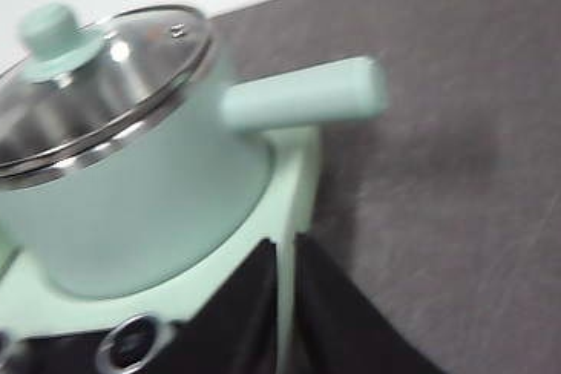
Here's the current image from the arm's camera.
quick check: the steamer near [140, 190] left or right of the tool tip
Left

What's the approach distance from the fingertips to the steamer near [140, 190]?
7.5 inches

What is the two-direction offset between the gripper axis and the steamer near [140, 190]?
2.7 inches left, 3.6 inches down

